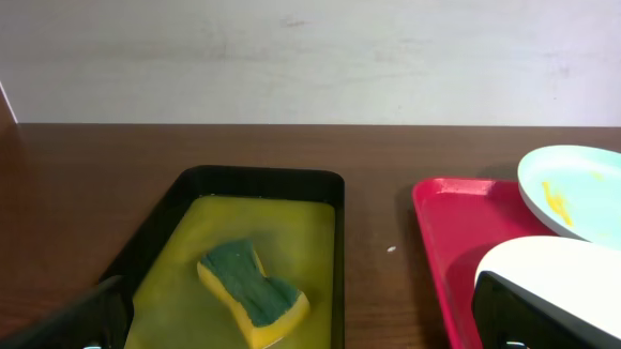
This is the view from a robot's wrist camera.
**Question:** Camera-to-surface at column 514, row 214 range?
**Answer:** 39.9 cm.

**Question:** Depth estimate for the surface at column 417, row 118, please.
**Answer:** 62.1 cm.

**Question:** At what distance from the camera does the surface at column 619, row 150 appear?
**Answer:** 54.7 cm.

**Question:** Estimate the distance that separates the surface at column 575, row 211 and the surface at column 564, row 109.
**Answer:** 30.8 cm.

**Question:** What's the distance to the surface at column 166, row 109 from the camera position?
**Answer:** 62.1 cm.

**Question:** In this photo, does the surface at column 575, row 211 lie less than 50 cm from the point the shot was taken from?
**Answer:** Yes.

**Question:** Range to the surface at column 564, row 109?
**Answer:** 60.7 cm.

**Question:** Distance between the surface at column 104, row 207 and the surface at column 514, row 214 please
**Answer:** 48.1 cm.

